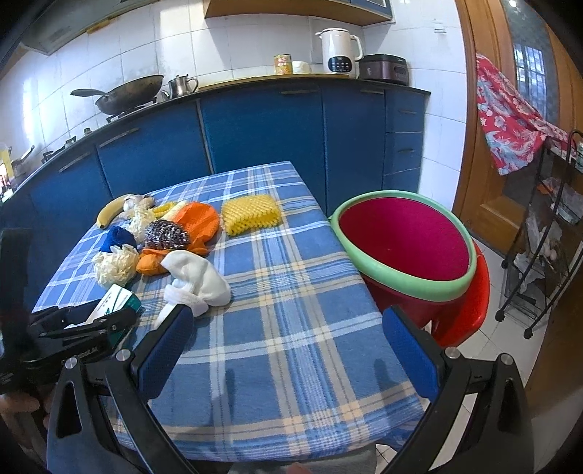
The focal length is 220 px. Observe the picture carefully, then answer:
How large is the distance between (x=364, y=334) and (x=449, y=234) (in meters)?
0.302

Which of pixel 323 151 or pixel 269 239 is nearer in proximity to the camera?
pixel 269 239

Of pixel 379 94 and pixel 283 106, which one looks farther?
pixel 379 94

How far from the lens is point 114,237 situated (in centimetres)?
23.0

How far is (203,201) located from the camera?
40.2 cm

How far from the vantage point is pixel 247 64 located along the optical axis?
3.101ft

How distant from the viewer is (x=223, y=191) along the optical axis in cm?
41.7

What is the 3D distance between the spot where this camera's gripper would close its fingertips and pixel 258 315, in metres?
0.071

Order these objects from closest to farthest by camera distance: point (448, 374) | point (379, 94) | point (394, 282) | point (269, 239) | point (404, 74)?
point (448, 374) < point (394, 282) < point (269, 239) < point (379, 94) < point (404, 74)

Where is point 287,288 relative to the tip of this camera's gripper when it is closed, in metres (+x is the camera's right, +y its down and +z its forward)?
(-0.003, 0.008, 0.081)

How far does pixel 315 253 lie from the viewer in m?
0.248

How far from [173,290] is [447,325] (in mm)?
395

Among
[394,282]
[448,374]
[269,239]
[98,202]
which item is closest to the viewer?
[448,374]

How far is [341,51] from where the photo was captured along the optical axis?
2.482ft

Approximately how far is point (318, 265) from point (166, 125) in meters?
0.676

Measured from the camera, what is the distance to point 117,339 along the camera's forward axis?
151 mm

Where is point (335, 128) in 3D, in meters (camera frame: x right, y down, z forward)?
(0.193, -0.477, 0.844)

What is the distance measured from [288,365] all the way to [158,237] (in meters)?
0.204

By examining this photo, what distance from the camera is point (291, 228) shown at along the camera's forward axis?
11.59 inches

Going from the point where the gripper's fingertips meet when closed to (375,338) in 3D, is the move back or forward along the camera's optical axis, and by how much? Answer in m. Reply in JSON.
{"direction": "forward", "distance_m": 0.027}

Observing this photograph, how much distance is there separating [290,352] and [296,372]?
1.8 centimetres

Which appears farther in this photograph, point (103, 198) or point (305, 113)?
point (305, 113)

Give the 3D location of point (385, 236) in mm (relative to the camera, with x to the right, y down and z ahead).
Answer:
(197, -10, 434)

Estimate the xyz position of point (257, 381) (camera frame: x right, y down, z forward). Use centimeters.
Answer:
(-2.4, 10.1, 13.8)

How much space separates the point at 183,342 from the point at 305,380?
91mm

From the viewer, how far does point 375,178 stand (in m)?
1.092

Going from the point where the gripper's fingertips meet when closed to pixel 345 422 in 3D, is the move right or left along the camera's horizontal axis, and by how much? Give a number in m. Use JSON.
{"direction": "right", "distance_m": 0.035}
